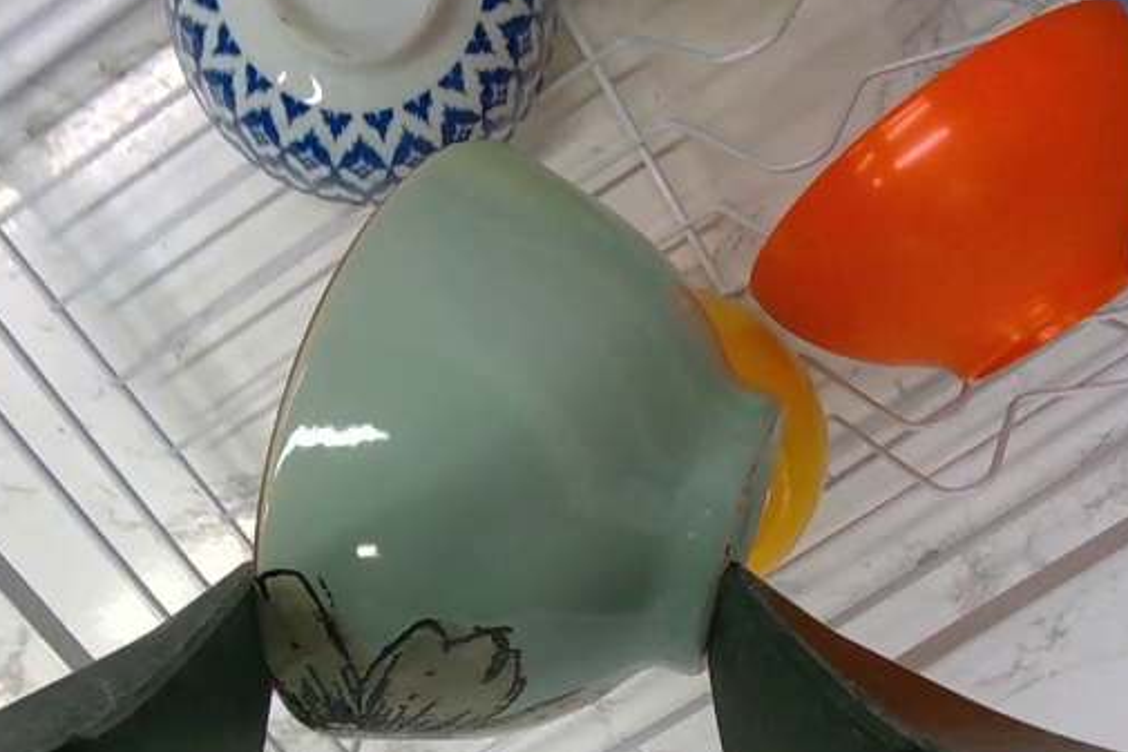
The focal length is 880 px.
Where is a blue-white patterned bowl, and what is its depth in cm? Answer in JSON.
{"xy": [342, 52], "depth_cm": 22.1}
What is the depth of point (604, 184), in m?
0.311
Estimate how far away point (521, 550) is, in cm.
12.9
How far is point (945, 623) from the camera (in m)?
0.368
